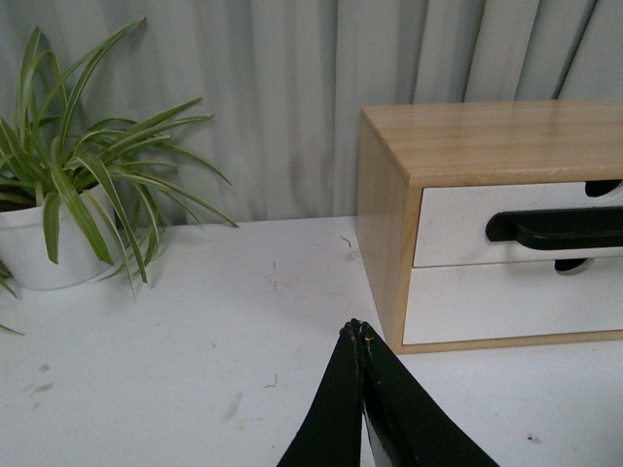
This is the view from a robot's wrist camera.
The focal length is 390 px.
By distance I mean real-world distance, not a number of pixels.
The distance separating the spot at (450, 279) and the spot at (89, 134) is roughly 19 inches.
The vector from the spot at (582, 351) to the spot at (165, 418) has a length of 17 inches.
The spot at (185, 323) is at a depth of 18 inches.
